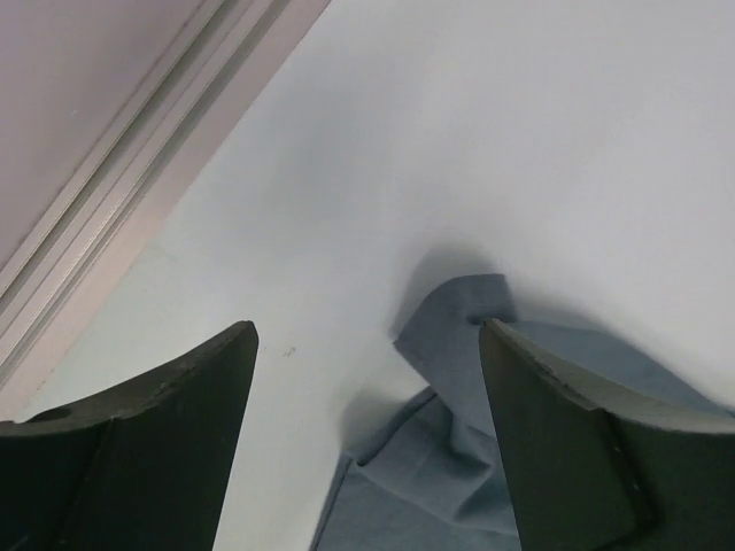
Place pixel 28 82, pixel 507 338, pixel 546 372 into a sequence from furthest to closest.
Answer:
1. pixel 28 82
2. pixel 507 338
3. pixel 546 372

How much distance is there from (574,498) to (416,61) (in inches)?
10.18

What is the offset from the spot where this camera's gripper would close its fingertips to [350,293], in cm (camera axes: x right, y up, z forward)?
(-0.7, 0.5, 12.3)

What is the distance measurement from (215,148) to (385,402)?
0.598 feet

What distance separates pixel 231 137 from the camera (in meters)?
0.267

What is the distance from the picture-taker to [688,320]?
289mm

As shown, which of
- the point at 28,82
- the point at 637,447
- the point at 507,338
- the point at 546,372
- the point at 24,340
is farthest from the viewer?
the point at 24,340

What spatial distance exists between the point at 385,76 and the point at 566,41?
0.387 feet

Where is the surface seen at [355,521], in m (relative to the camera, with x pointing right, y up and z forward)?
(-0.006, -0.151, 0.271)

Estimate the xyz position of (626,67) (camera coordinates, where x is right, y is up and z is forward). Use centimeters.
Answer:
(16.6, 13.0, 28.6)

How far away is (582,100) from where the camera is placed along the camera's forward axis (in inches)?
11.16

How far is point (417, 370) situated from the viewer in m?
0.277

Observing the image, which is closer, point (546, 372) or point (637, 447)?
point (637, 447)

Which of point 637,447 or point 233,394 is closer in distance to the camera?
point 637,447

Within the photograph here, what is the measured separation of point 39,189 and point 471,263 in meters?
0.255

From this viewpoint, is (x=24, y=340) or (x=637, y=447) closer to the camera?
(x=637, y=447)

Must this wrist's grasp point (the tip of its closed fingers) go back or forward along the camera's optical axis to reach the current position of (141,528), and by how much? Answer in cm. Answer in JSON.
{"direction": "back", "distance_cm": 7.1}

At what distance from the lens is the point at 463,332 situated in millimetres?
274

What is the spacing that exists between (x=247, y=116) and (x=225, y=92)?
0.019m

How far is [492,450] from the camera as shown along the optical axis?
0.896 ft

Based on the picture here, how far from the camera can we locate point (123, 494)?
2.85 inches

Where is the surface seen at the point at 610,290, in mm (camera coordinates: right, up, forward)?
(155, -12, 284)

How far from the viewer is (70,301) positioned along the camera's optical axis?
26.3 cm

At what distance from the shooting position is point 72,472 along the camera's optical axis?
60 mm

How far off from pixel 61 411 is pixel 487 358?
11.1cm

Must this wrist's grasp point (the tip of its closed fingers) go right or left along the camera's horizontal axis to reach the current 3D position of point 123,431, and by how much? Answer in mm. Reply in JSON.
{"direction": "left", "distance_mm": 37}

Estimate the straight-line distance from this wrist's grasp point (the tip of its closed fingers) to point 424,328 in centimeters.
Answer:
13.2
